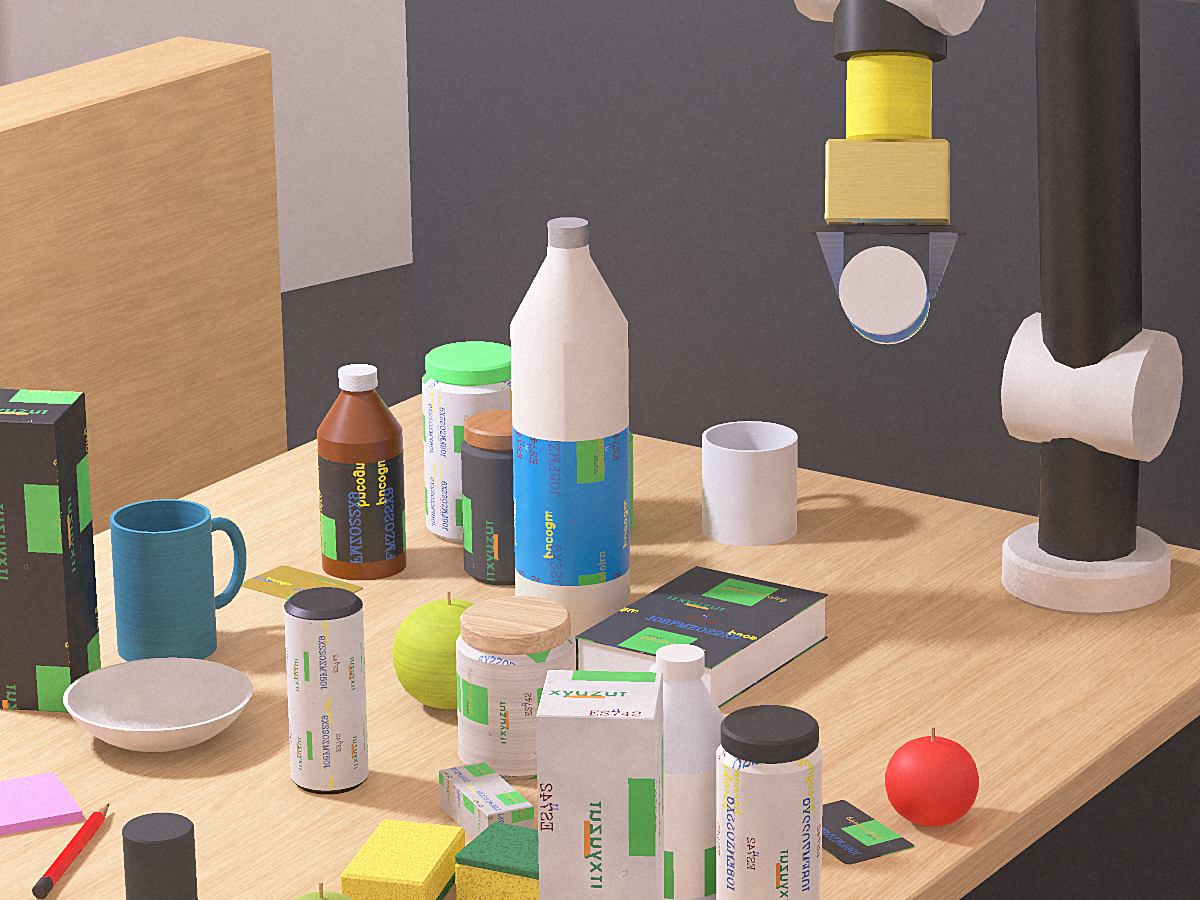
| camera-to-can located at [326, 690] distance (m) | 2.41 |
| the jar located at [769, 805] z-depth (m) | 2.17 |
| depth at the mug located at [749, 483] (m) | 2.87 |
| Distance (the can located at [326, 690], the card located at [292, 582]) (m) | 0.42 |
| depth separation point [326, 698] to the card located at [292, 582] (m) | 0.41 |
| point [816, 186] depth (from camera) (m) | 2.98 |
